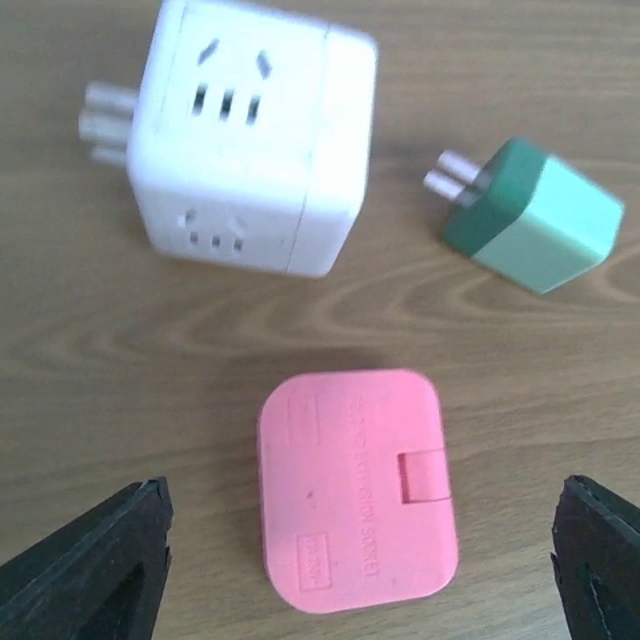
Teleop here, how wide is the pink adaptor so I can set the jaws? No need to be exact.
5 cm
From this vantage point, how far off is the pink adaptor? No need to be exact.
14 cm
